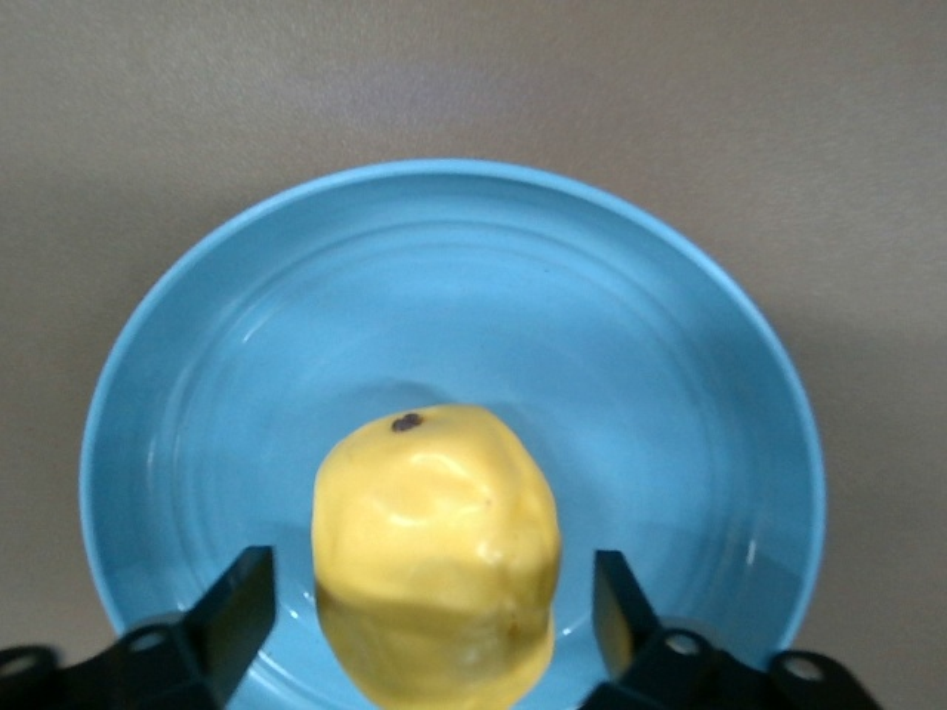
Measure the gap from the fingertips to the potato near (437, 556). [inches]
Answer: Close to 1.6 inches.
